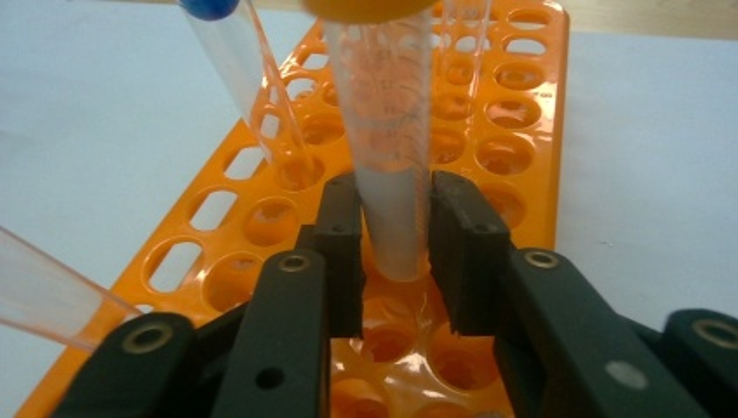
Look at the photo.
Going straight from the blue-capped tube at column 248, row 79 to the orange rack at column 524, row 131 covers 9.4 cm.
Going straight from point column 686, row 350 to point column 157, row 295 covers 12.4 cm.
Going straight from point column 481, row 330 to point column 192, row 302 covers 8.0 cm.
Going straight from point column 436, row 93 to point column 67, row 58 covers 33.3 cm.
